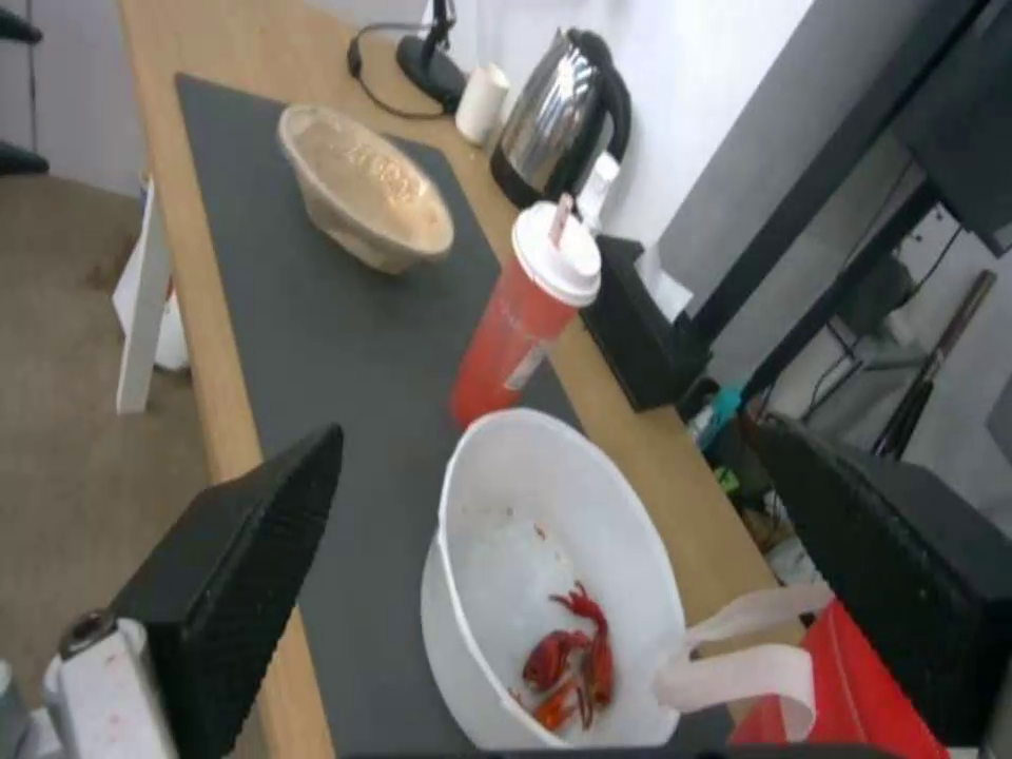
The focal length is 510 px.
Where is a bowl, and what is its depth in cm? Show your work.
Position in the image: (370, 198)
Edges: (324, 233), (394, 147)
Span in pixels = √((394 − 324)² + (233 − 147)²) = 111 px
Real span ≈ 12.6 cm
Depth = focal length × real span ÷ span in pixels = 510 × 12.6 ÷ 111 = 57.9 cm
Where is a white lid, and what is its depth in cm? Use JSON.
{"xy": [567, 270], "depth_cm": 43.7}
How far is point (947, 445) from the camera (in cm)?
253.2
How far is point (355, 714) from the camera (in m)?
0.36
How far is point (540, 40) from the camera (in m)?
1.05
